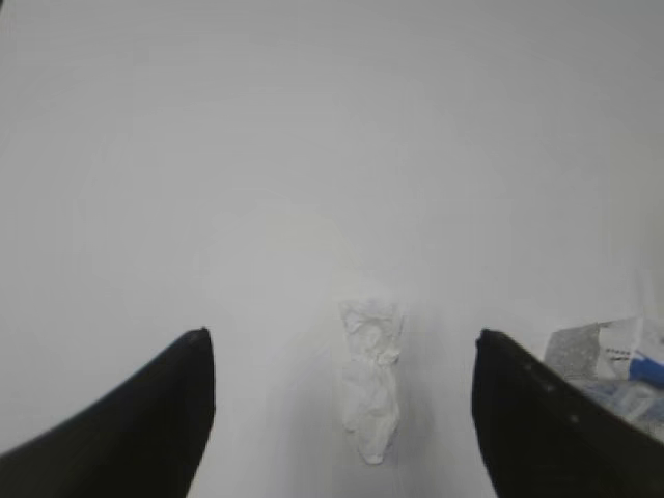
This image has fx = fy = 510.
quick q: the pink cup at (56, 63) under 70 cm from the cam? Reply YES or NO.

Not in frame.

Where in the image can you see a crumpled tissue?

(371, 378)

